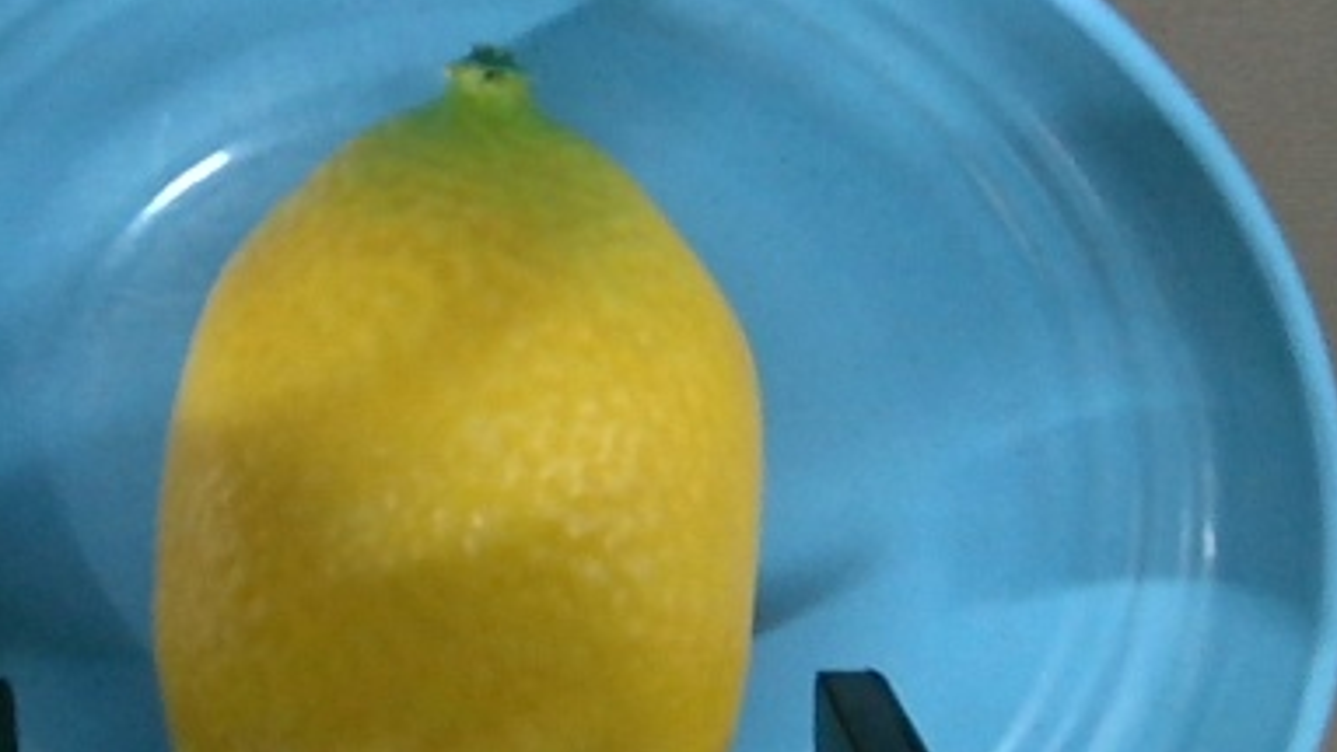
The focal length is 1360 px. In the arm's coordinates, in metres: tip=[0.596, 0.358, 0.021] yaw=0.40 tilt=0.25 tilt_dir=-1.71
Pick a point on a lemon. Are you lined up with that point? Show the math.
Lemon: at (456, 512)
Spot straight below the gripper: (420, 694)
Error right in the picture ≈ 0.010 m
Error up in the picture ≈ 0.040 m
Picture right, in the arm's axes = (cos(yaw), sin(yaw)) = (cos(0.40), sin(0.40)) = (0.921, 0.389)
Picture up, in the arm's axes = (-sin(yaw), cos(yaw)) = (-0.389, 0.921)
Move = error right × picture right + error up × picture up = 0.010 × (0.921, 0.389) + 0.040 × (-0.389, 0.921) = (-0.006, 0.041) m
New position = tip + move = (0.596, 0.358) + (-0.006, 0.041) = (0.590, 0.399) m
Distance to move = √((-0.006)² + 0.041²) = 0.041 m
Lined up (within 0.02 m)? 0.041 ≥ 0.02, so no
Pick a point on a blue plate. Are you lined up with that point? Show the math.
Blue plate: at (1055, 456)
Spot straight below the gripper: (420, 694)
Error right in the picture ≈ 0.075 m
Error up in the picture ≈ 0.028 m
Picture right, in the arm's axes = (cos(yaw), sin(yaw)) = (cos(0.40), sin(0.40)) = (0.921, 0.389)
Picture up, in the arm's axes = (-sin(yaw), cos(yaw)) = (-0.389, 0.921)
Move = error right × picture right + error up × picture up = 0.075 × (0.921, 0.389) + 0.028 × (-0.389, 0.921) = (0.058, 0.055) m
New position = tip + move = (0.596, 0.358) + (0.058, 0.055) = (0.654, 0.413) m
Distance to move = √(0.058² + 0.055²) = 0.080 m
Lined up (within 0.02 m)? 0.080 ≥ 0.02, so no
